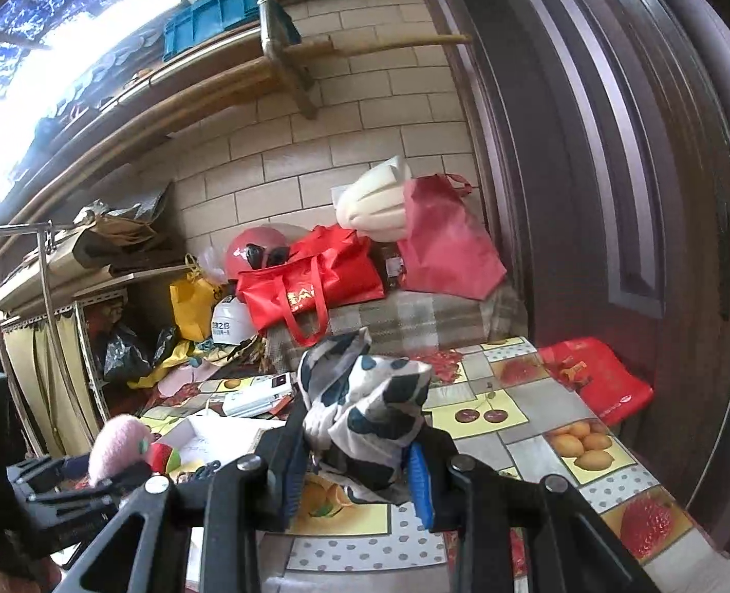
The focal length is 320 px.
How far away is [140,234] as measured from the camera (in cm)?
96.4

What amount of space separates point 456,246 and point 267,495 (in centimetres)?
77.8

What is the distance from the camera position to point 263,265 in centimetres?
96.4

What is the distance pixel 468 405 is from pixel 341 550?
0.320m

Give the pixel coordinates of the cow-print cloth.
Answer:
[365, 405]

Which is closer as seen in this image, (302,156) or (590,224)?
(590,224)

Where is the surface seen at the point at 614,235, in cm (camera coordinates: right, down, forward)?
(60.3, -16.1, 58.1)

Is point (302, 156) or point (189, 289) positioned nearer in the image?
point (189, 289)

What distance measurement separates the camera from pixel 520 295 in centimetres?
82.7

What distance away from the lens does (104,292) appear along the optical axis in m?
0.956

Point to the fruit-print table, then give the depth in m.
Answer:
[555,438], 0.341 m

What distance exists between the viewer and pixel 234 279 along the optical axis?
1010 mm

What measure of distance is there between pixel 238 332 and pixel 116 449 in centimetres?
85.3

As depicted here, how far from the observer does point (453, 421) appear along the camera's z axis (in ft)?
1.479

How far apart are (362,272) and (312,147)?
603 millimetres

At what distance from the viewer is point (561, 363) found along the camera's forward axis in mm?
699

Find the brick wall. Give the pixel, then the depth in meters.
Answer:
(339, 142), 1.109 meters

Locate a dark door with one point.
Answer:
(631, 189)

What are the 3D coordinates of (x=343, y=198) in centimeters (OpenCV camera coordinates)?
(-6.1, -29.0, 90.6)

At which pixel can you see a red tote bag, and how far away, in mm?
(310, 281), 833 mm

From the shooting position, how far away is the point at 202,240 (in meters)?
1.192

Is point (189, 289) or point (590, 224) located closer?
point (590, 224)
